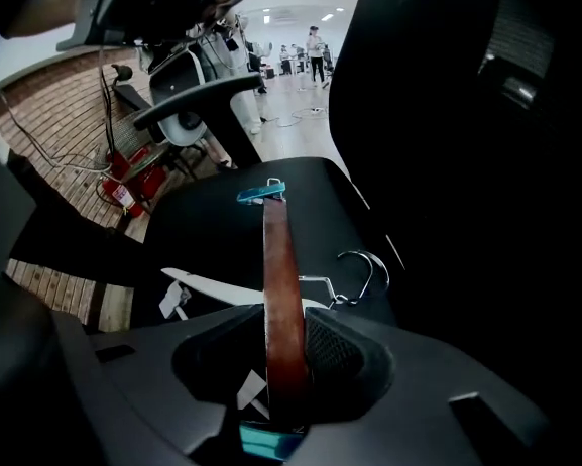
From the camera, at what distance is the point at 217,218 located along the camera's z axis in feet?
0.87

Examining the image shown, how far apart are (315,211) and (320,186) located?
59 millimetres

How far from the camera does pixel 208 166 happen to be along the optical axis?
118.1 cm

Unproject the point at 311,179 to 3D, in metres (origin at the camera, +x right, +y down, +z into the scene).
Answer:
(0.040, -0.106, 0.289)

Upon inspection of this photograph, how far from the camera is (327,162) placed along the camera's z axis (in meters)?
0.31

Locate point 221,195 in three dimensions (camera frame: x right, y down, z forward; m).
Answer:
(-0.141, -0.077, 0.289)

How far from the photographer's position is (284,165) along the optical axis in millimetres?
311

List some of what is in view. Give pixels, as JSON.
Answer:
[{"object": "red hanger", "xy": [283, 272]}, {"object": "wire hook", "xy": [370, 271]}, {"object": "white hanger", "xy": [212, 288]}]

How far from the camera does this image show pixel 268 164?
12.45 inches

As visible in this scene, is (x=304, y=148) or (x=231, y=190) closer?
(x=231, y=190)

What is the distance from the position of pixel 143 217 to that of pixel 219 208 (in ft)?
4.26

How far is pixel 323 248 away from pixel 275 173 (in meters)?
0.18

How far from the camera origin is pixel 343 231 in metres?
0.23

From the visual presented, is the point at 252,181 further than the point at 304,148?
No

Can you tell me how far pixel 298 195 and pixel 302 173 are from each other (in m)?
0.06

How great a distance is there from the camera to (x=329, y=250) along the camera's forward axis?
22.2 centimetres

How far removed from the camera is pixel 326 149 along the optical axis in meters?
1.16
